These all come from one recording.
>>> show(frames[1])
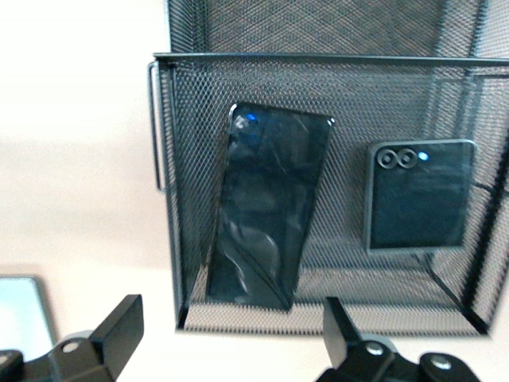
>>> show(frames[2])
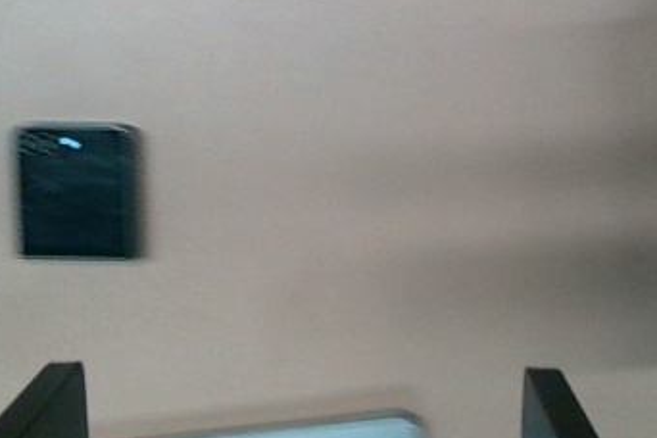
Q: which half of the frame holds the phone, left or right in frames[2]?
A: left
